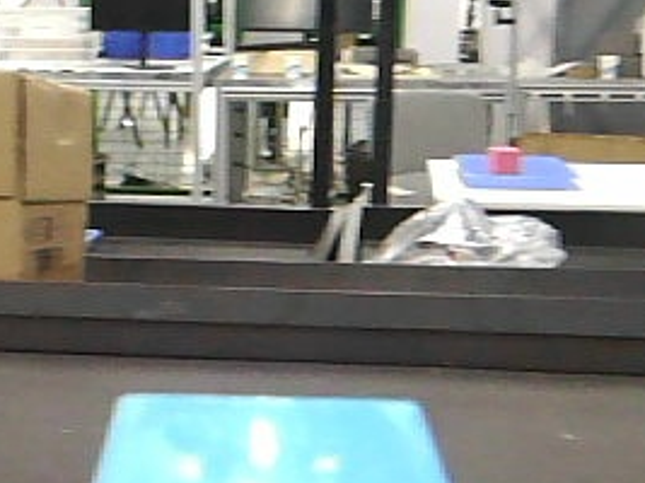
Please report the distance between the lens and the surface at <564, 423>. 104.5 cm.
Please report the distance between the lens and the surface at <291, 409>. 11.6 cm.
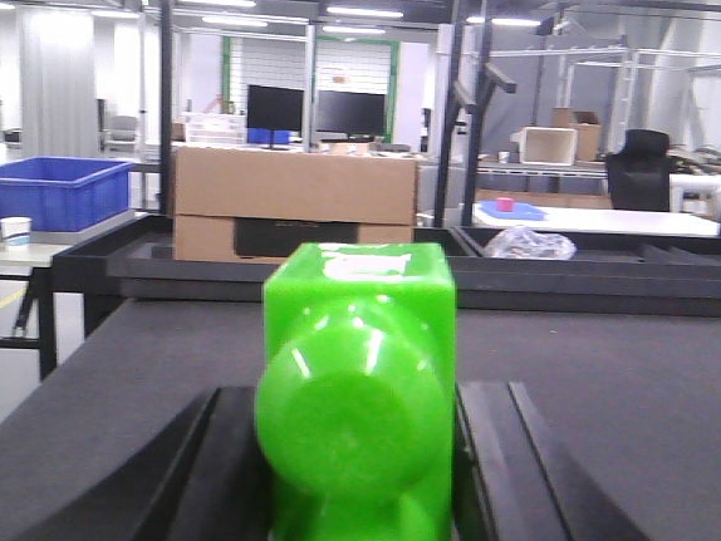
Please report the distance between the lens and the surface at <271, 285>. 10.3 cm.
Please report the distance between the lens and the surface at <692, 409>. 84.9 cm.
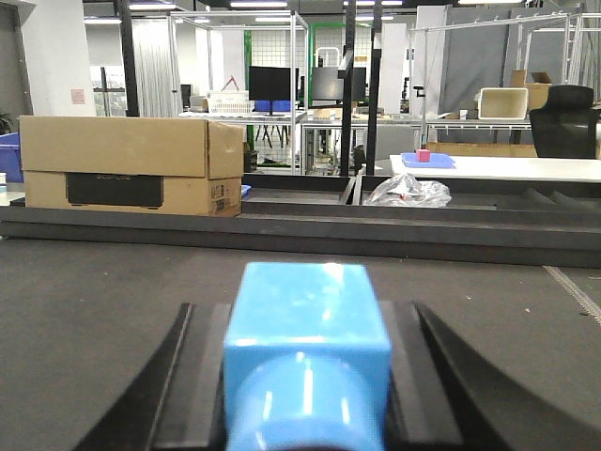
Please report the distance between the lens and the surface at <342, 426>. 7.0 cm.
Please report the distance between the lens and the surface at <191, 224>. 104.4 cm.
